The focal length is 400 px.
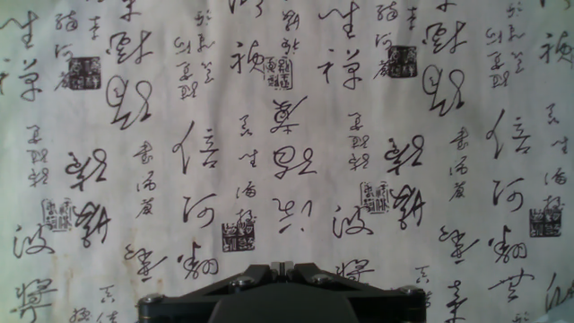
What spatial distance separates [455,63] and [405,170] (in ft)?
0.376

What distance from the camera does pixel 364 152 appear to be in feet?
1.291

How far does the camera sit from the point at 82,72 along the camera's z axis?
0.382 m

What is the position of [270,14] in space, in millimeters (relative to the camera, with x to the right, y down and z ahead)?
(-19, -136, 388)

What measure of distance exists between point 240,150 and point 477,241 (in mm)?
250

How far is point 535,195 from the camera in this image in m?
0.406

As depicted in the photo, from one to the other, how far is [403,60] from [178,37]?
0.709 feet

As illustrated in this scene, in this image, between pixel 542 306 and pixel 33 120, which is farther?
pixel 542 306

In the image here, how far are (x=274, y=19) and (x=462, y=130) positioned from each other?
0.693ft

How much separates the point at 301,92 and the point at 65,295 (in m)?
0.296

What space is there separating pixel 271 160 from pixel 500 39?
0.253 m

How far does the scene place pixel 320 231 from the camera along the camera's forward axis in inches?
15.56

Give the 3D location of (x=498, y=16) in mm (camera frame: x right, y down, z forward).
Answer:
(204, -137, 398)

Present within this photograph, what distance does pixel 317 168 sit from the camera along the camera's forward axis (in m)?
0.393

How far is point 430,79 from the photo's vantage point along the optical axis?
1.301 ft

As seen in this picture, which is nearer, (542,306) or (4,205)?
(4,205)

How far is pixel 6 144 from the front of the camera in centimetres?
38.0

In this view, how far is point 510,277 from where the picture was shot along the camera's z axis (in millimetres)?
404

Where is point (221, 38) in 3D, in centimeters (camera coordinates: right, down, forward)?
(-6.5, -11.3, 38.6)

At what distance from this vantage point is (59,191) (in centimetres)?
38.4
